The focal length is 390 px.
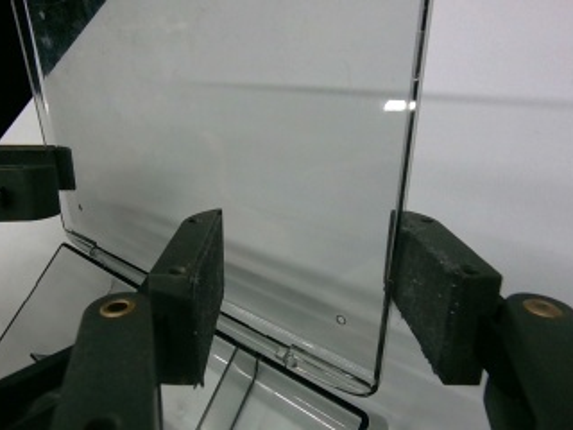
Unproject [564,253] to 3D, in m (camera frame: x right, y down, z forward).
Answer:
(0.106, 0.015, 0.150)

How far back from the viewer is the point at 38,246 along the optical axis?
298mm

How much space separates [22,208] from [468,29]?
0.24 meters

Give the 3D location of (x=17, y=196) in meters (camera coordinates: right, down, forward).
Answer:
(-0.112, -0.008, 0.157)

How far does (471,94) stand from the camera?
0.20 m

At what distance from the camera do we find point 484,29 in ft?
0.70

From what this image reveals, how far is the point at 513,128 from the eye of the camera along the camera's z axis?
182mm

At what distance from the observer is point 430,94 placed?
21.0 cm

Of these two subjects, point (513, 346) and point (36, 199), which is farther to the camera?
point (36, 199)

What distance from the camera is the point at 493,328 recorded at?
6.9 centimetres

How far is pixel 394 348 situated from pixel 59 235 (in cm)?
25.9

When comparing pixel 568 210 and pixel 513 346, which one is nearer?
pixel 513 346

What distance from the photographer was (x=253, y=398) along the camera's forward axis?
171 mm

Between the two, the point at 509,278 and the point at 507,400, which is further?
the point at 509,278

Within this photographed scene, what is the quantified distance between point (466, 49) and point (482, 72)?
0.068 ft

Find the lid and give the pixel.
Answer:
(224,135)

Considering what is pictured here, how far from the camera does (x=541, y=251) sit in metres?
0.15

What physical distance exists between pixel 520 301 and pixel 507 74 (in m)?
0.17
